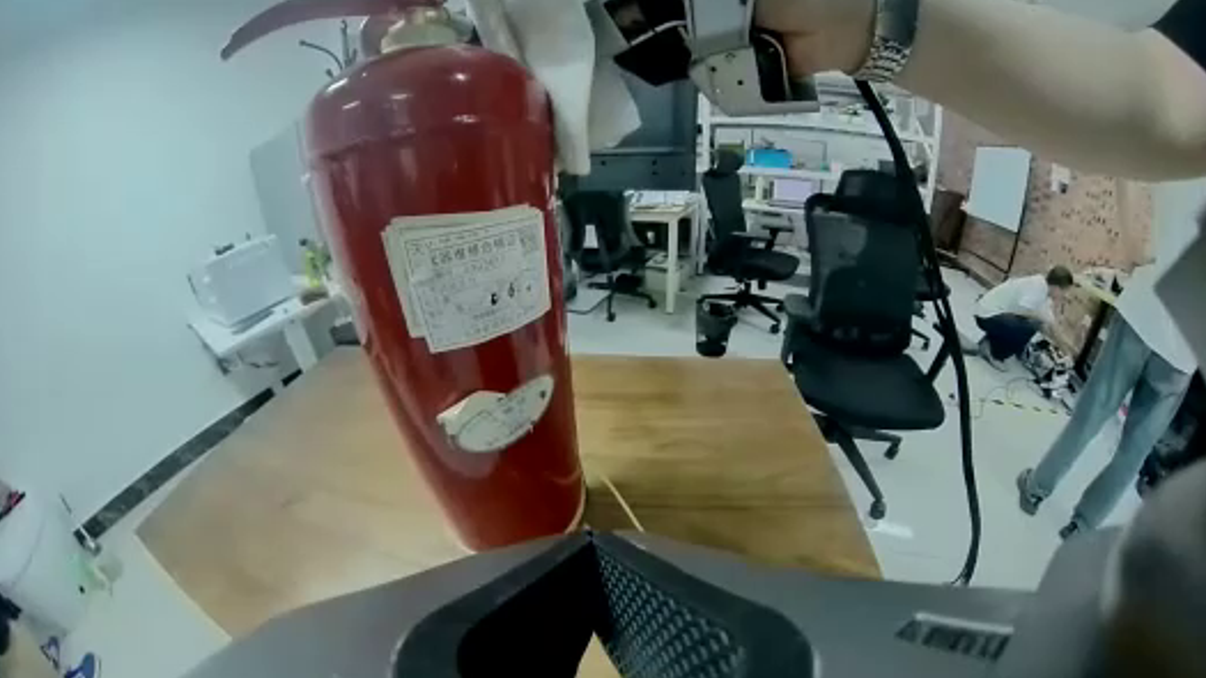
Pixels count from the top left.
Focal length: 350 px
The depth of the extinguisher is 11.5 cm.
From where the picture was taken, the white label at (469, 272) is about 14.1 cm away.
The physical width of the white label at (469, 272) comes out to 6.9 cm.
